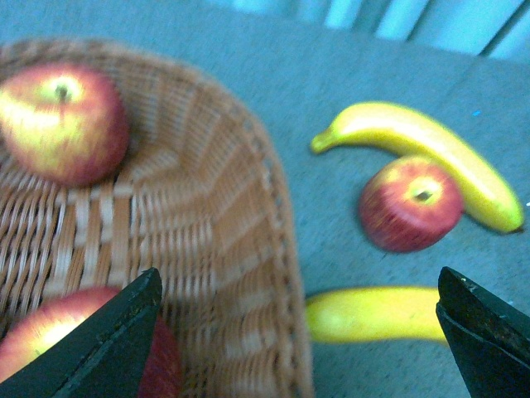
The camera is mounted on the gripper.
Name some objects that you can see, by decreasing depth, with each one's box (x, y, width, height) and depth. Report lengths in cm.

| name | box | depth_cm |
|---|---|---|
| yellow banana | [311, 102, 213, 131] | 28.2 |
| wicker basket | [0, 40, 314, 358] | 24.6 |
| red apple | [359, 155, 105, 97] | 22.5 |
| yellow banana | [306, 286, 141, 59] | 20.7 |
| red apple | [0, 63, 129, 124] | 18.3 |
| red apple | [0, 287, 182, 111] | 12.8 |

